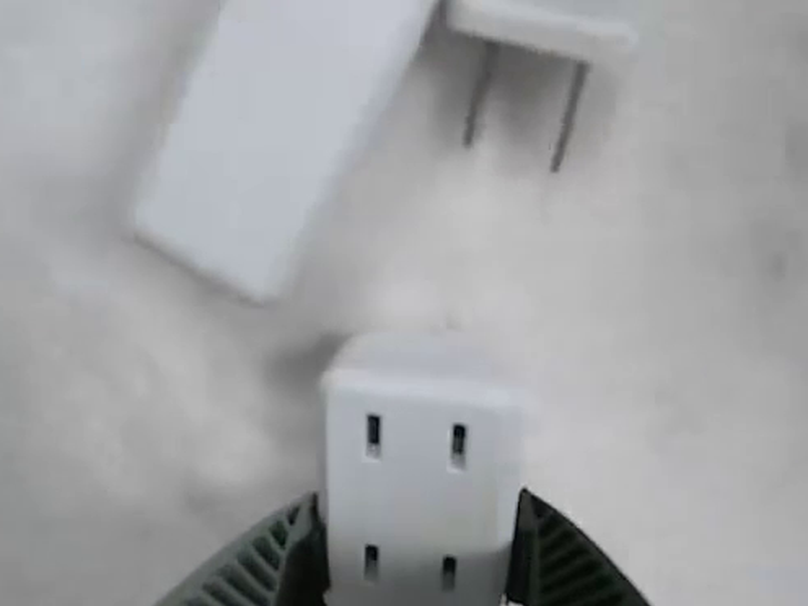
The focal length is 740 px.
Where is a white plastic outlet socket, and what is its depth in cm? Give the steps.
Position in the image: (419, 458)
Edge pixels: (321, 497), (518, 497)
Size in pixels = 518 - 321 = 197 px
Actual size ≈ 2.8 cm
Depth = focal length × actual size / size in pixels = 740 × 2.8 / 197 = 10.5 cm
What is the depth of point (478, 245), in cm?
10.1
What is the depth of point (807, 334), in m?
0.109
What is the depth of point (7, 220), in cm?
9.9
